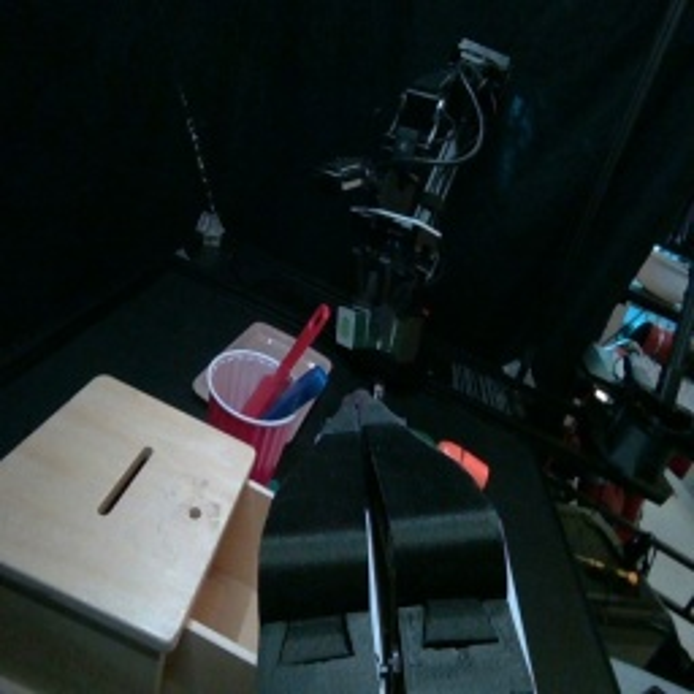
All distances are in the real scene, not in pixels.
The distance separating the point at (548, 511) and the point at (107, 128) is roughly 76.3 centimeters.
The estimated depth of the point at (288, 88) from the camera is 87.5 centimeters.
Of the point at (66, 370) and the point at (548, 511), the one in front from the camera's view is the point at (66, 370).
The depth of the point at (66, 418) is 30.2 centimeters.
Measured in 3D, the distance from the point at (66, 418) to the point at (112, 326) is 32.5 centimeters.
